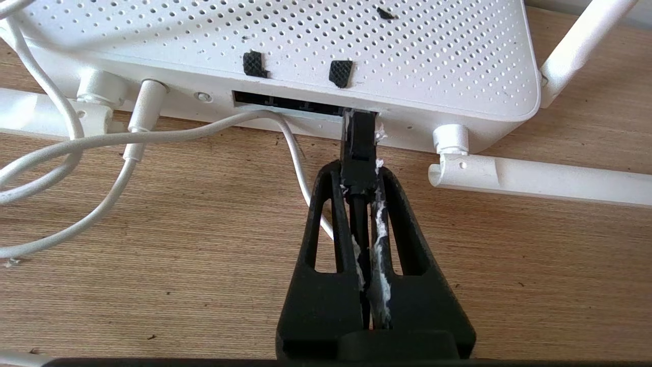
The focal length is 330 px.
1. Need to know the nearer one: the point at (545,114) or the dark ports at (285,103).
dark ports at (285,103)
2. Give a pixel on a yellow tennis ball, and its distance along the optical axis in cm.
can't see any yellow tennis ball
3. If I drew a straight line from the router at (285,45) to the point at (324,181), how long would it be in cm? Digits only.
5.0
